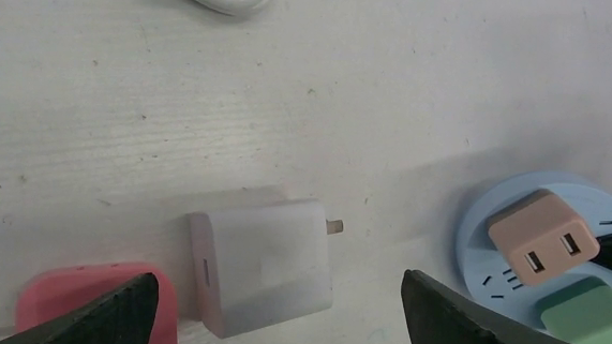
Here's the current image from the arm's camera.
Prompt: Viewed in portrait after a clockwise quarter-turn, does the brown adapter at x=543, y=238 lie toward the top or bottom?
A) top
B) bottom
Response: B)

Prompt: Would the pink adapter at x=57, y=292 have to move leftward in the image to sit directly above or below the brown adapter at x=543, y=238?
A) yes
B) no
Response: B)

